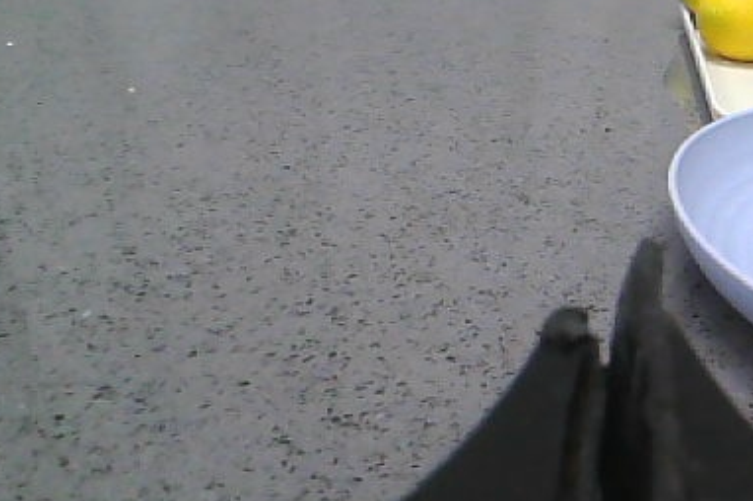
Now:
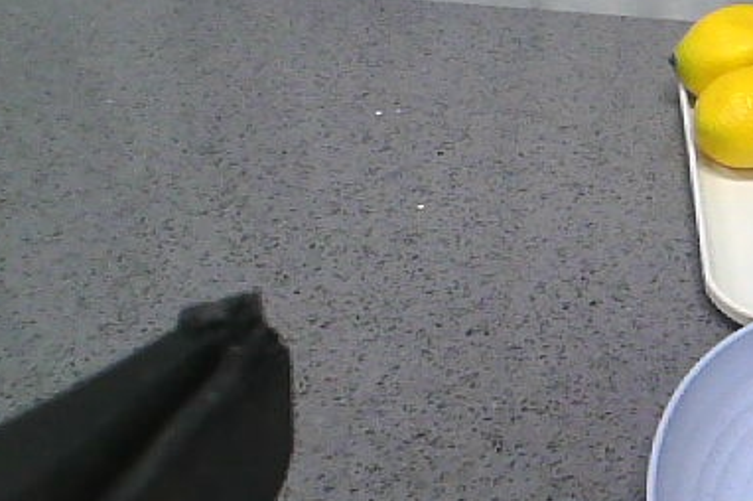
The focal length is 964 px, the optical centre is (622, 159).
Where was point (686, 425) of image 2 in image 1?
[701, 166]
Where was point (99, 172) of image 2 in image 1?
[142, 44]
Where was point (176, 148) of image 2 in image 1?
[213, 34]
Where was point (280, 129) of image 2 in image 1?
[310, 28]
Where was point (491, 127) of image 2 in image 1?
[506, 35]
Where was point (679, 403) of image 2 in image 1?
[694, 145]
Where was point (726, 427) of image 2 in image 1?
[737, 183]
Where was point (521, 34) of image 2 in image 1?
out of view
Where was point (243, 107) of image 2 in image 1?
[274, 16]
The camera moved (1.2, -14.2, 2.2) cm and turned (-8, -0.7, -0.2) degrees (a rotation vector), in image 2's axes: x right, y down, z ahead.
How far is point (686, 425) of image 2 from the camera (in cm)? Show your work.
Match in image 1: (701, 166)
Lens distortion: small
With the camera's turn undone = (701, 166) rotated by (8, 0.7, 0.2) degrees = (714, 31)
Parallax in y = 31 - 425 = -394 px
Pixels from centre = 31 - 159 = -128 px
Depth = (focal length × move down - pixels from centre × move ahead) / parallax = (964 × (-14.2) - (-128) × 2.2) / (-394) = (-13688.8 - (-281.6)) / (-394) = -13407.2 / (-394) = 34.0 cm
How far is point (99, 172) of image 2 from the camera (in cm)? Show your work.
Match in image 1: (142, 44)
Lens distortion: small
With the camera's turn undone = (142, 44) rotated by (8, 0.7, 0.2) degrees = (145, -96)
Parallax in y = -96 - 172 = -268 px
Pixels from centre = -96 - 159 = -255 px
Depth = (focal length × move down - pixels from centre × move ahead) / parallax = (964 × (-14.2) - (-255) × 2.2) / (-268) = (-13688.8 - (-561)) / (-268) = -13127.8 / (-268) = 49.0 cm
